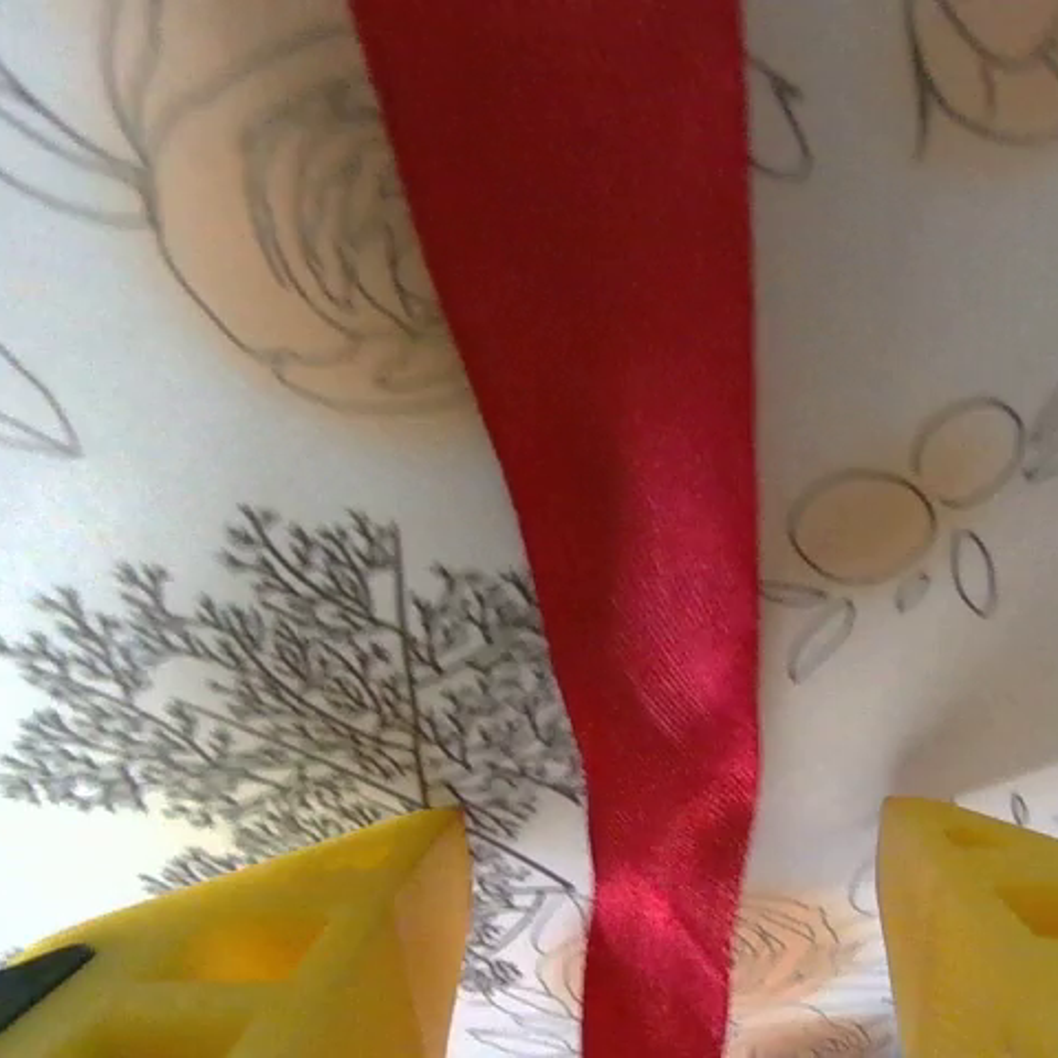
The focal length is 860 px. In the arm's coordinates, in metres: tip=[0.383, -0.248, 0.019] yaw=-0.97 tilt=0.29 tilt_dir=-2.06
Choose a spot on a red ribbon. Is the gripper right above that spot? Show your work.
Red ribbon: pixel (569, 142)
Going straight down, the gripper lands at: (665, 844)
Gap right in the picture ≈ -0.005 m
Gap up in the picture ≈ 0.072 m
Picture right, in the arm's axes = (cos(yaw), sin(yaw)) = (cos(-0.97), sin(-0.97)) = (0.565, -0.825)
Picture up, in the arm's axes = (-sin(yaw), cos(yaw)) = (0.825, 0.565)
Move = gap right * picture right + gap up * picture up = -0.005 * (0.565, -0.825) + 0.072 * (0.825, 0.565) = (0.057, 0.045) m
New position = tip + move = (0.383, -0.248) + (0.057, 0.045) = (0.440, -0.203) m
Distance to move = sqrt(0.057^2 + 0.045^2) = 0.073 m
Lined up (within 0.02 m)? 0.073 >= 0.02, so no
